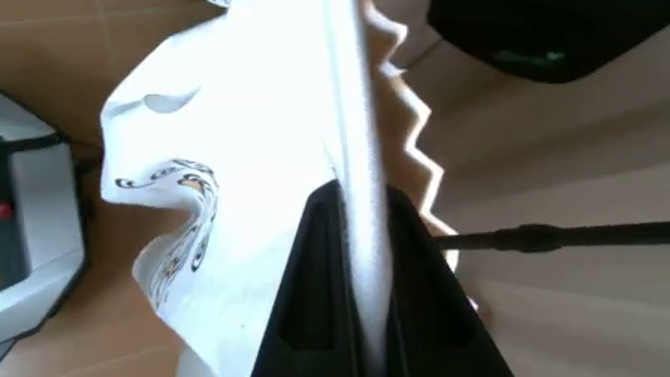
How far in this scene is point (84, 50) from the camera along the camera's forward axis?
1094 mm

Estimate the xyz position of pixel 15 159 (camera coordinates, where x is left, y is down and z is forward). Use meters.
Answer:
(0.569, -0.052, 0.833)

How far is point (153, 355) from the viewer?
1.07 metres

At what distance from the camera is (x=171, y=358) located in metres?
1.09

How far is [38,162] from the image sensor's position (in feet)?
2.77

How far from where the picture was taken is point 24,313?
81.6 centimetres

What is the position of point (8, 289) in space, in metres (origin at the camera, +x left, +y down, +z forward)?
(0.576, 0.177, 0.808)

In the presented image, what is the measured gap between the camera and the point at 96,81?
3.594 feet

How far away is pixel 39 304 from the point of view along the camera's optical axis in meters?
0.82

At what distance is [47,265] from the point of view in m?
0.83

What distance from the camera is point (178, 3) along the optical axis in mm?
1172

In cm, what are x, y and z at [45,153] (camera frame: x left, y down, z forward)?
(52.4, -6.3, 85.1)
